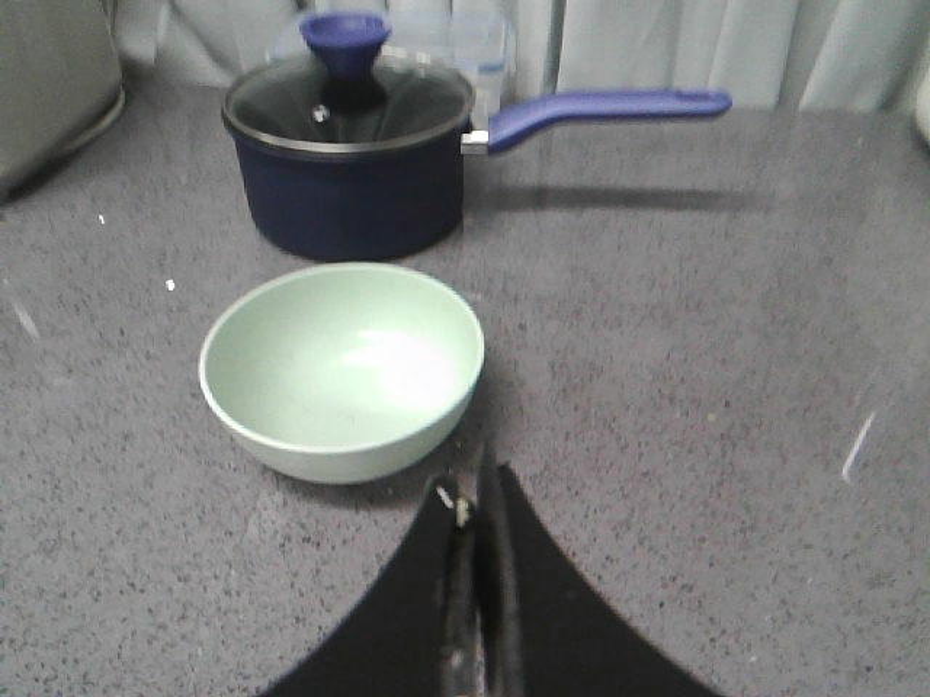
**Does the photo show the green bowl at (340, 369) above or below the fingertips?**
In the photo, the green bowl at (340, 369) is above the fingertips.

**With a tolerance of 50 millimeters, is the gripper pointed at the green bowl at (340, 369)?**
No.

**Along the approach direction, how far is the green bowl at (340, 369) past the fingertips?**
27.1 centimeters from the fingertips.

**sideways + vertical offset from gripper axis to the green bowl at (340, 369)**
Shift 7.2 centimeters to the left and 9.0 centimeters down.

